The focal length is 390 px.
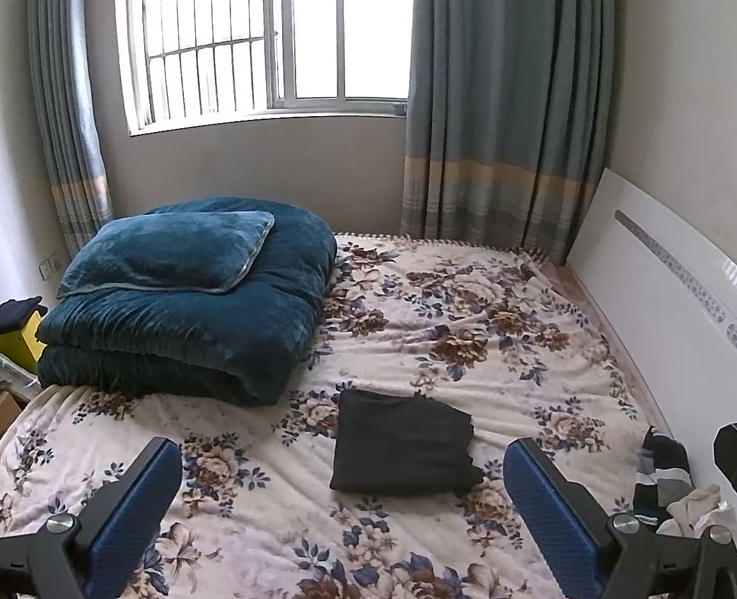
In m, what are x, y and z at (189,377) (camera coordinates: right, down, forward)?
(-0.399, 0.173, 0.807)

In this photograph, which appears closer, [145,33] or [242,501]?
[242,501]

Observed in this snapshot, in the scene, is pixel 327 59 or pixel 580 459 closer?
pixel 580 459

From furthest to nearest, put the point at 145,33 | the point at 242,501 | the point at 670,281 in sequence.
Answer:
1. the point at 145,33
2. the point at 670,281
3. the point at 242,501

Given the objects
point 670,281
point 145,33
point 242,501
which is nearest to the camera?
point 242,501

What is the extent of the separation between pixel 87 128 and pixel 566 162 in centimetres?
215.5

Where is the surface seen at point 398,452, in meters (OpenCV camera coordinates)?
(0.062, 0.294, 0.720)

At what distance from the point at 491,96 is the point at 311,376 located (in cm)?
117.6

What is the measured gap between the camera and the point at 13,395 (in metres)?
1.150

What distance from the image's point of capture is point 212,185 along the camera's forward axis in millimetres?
1670

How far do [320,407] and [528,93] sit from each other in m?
1.332

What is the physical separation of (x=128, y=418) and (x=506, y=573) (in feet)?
2.873

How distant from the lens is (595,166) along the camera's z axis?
1.342m

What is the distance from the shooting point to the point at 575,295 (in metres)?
1.295

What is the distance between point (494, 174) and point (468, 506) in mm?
1237

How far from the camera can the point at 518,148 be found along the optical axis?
140.2 cm

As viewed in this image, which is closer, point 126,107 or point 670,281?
point 670,281

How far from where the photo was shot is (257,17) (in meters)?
1.405

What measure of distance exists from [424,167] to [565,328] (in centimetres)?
80.3

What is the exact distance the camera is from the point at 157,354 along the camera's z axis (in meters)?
0.795

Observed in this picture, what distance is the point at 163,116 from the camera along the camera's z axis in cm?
169.4

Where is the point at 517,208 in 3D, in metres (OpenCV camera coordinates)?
(0.621, -0.379, 1.524)

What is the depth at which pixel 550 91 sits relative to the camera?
1.242m
